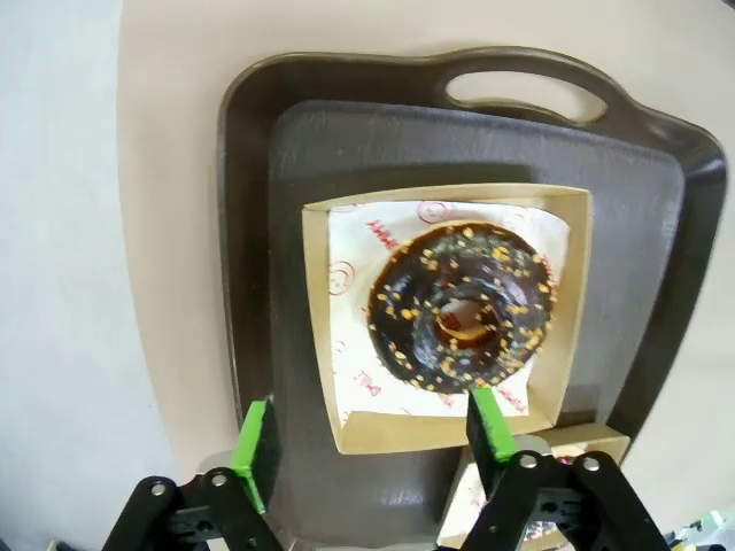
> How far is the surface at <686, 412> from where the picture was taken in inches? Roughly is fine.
11
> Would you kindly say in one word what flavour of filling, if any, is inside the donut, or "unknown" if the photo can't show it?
Unknown
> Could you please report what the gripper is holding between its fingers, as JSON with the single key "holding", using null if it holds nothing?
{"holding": null}
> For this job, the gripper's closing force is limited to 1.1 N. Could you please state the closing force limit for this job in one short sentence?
The closing force limit is 1.1 N.
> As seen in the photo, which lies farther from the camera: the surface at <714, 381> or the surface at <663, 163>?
surface at <714, 381>
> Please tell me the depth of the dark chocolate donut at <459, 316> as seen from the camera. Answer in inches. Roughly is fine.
8
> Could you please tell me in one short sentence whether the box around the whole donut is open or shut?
The box around the donut is open.
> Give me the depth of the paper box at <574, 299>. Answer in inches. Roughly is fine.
8
